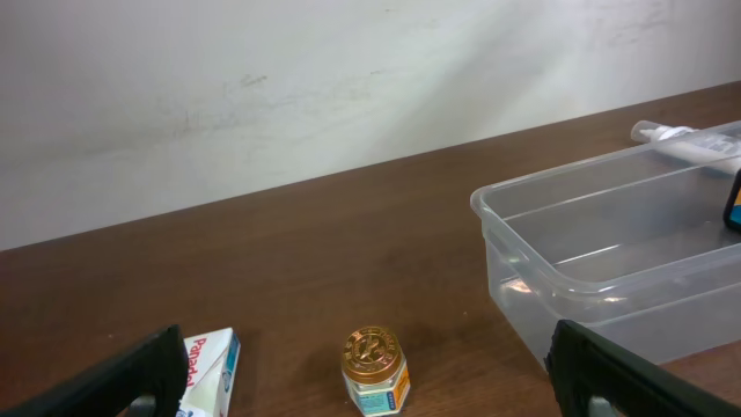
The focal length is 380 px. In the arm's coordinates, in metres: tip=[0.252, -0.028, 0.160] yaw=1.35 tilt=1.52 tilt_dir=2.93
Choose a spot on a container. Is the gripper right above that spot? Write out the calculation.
Container: at (374, 360)
Spot straight below the gripper: below the image
Offset right in the image ≈ -0.018 m
Offset up in the image ≈ 0.093 m
Image right, in the arm's axes = (cos(yaw), sin(yaw)) = (cos(1.35), sin(1.35)) = (0.219, 0.976)
Image up, in the arm's axes = (-sin(yaw), cos(yaw)) = (-0.976, 0.219)
Move = offset right × image right + offset up × image up = -0.018 × (0.219, 0.976) + 0.093 × (-0.976, 0.219) = (-0.095, 0.003) m
New position = tip + move = (0.252, -0.028) + (-0.095, 0.003) = (0.157, -0.025) m
Distance to move = √((-0.095)² + 0.003²) = 0.095 m
Lined up (within 0.02 m)? 0.095 ≥ 0.02, so no
